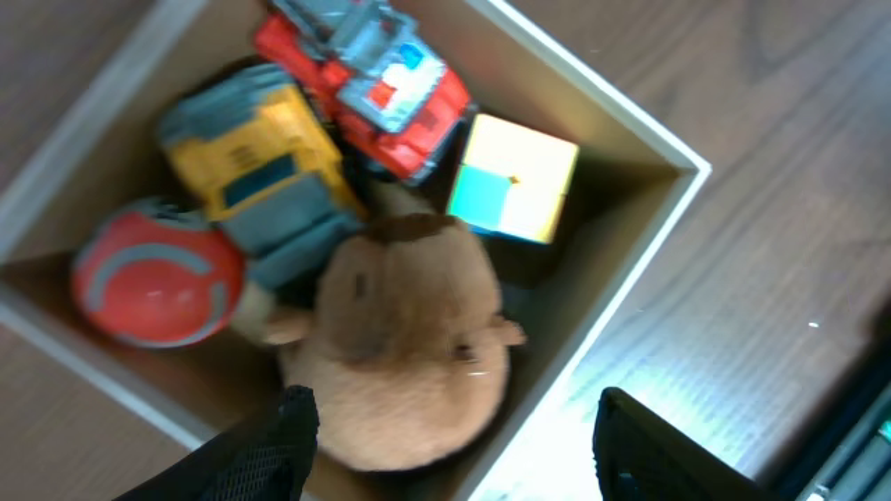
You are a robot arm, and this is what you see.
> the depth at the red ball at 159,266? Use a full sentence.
From the viewpoint of this photo, the red ball at 159,266 is 16.2 cm away.
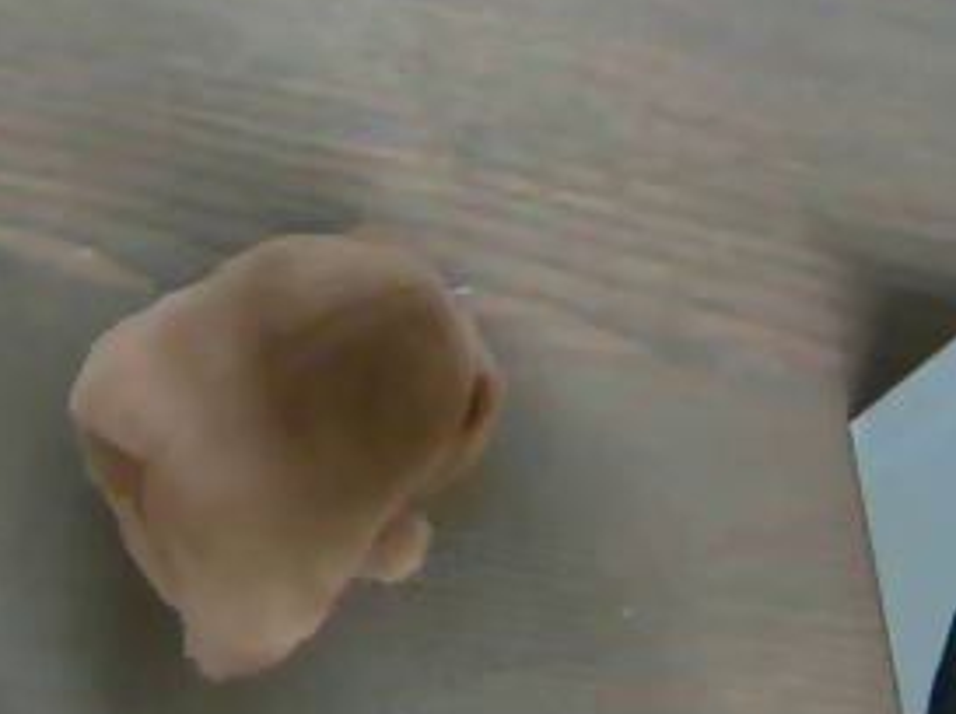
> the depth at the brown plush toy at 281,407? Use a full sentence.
From the viewpoint of this photo, the brown plush toy at 281,407 is 25.4 cm away.
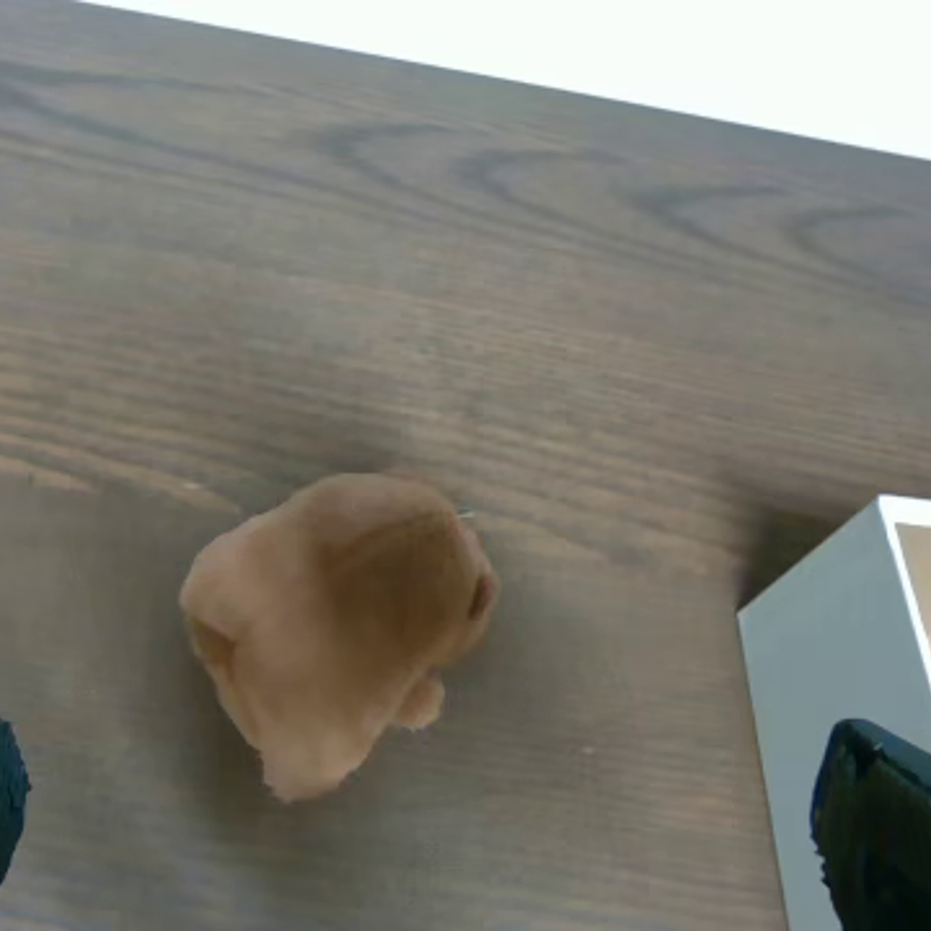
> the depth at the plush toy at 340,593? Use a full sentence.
From the viewpoint of this photo, the plush toy at 340,593 is 25.8 cm away.
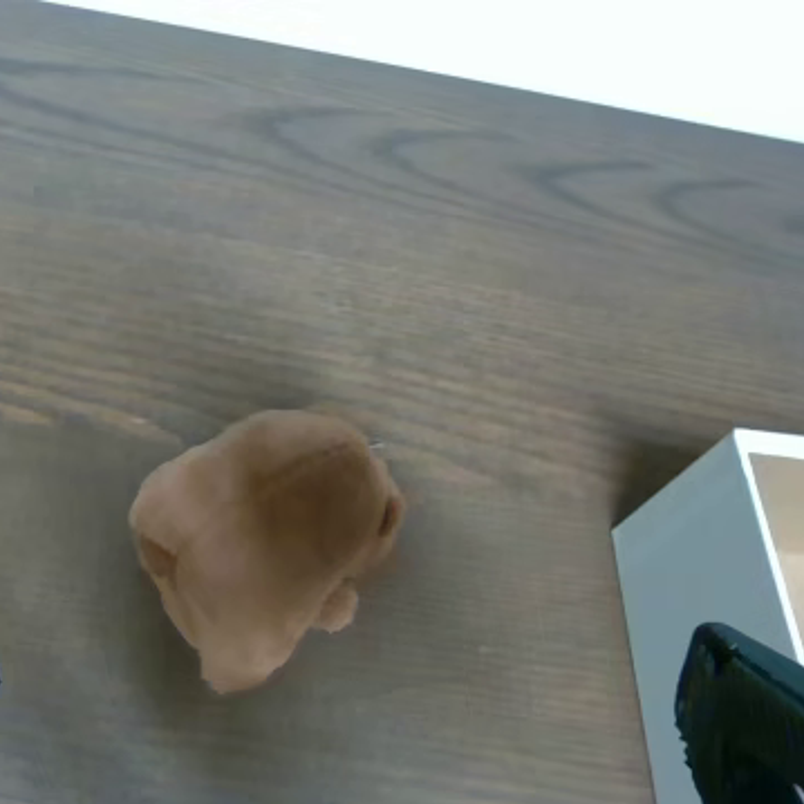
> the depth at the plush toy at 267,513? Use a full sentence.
From the viewpoint of this photo, the plush toy at 267,513 is 25.7 cm away.
